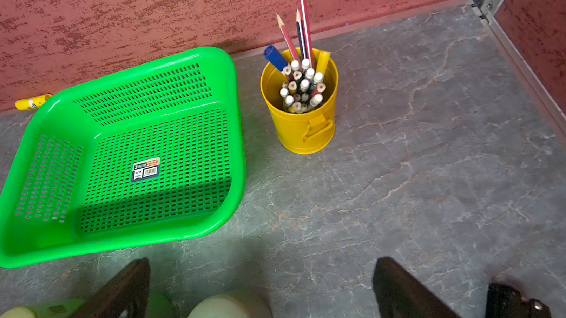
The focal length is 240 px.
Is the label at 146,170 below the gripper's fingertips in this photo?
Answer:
No.
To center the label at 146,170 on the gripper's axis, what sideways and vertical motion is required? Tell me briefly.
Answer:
Go 20.0 centimeters left and 14.6 centimeters down.
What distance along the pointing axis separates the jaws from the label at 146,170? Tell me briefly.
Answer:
Approximately 28.9 centimeters.
